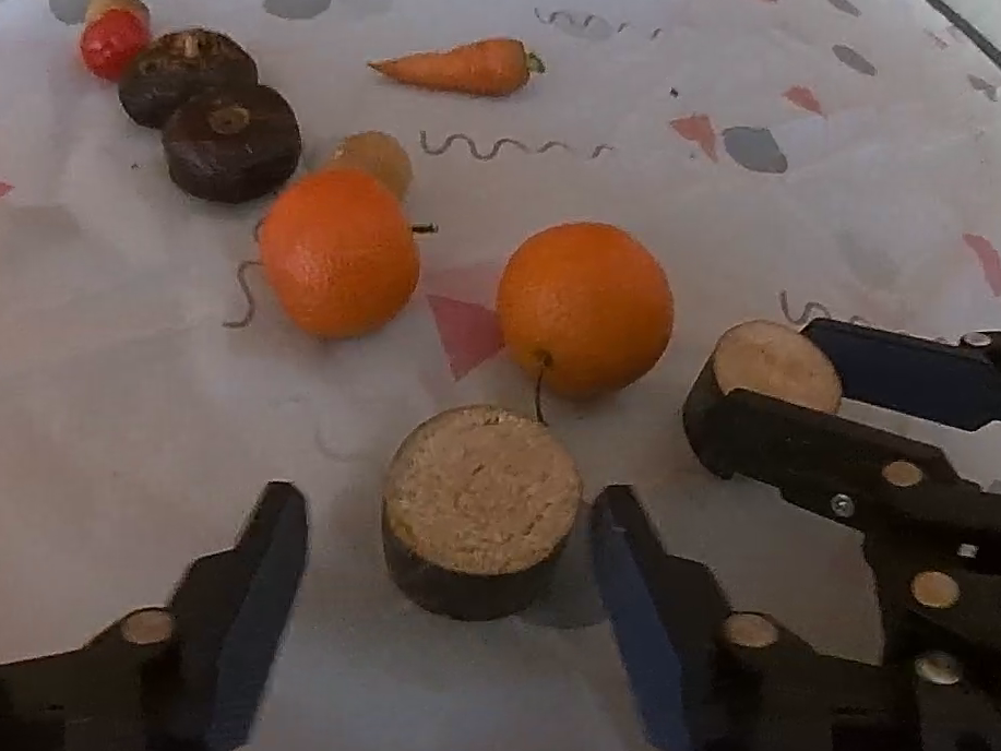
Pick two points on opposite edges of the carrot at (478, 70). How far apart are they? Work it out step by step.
Actual size ≈ 4.9 cm
Endpoints: (404, 86), (537, 59)
Apparent size = √((537 − 404)² + (86 − 59)²) = 136 px
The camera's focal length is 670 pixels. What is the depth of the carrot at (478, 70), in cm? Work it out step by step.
Depth = focal length × actual size / apparent size = 670 × 4.9 / 136 = 24.1 cm
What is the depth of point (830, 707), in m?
0.057
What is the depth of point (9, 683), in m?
0.063
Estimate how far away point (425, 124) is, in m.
0.221
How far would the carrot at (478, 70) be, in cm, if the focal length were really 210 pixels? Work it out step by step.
Depth = focal length × actual size / apparent size = 210 × 4.9 / 136 = 7.6 cm
